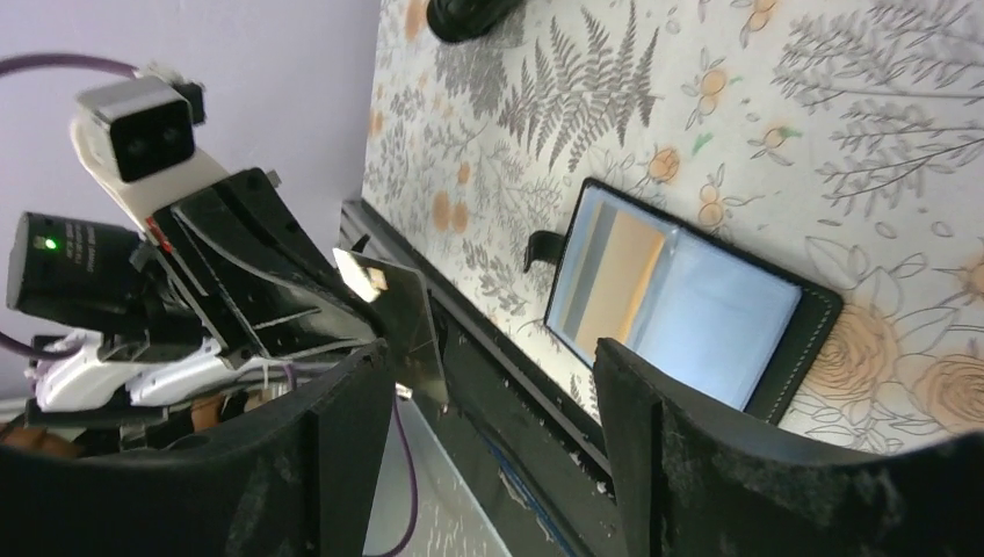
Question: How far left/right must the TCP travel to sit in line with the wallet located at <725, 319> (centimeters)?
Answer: I'd say 10.1 centimeters to the right.

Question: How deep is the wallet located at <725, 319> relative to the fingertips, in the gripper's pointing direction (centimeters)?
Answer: About 4.7 centimeters along the axis.

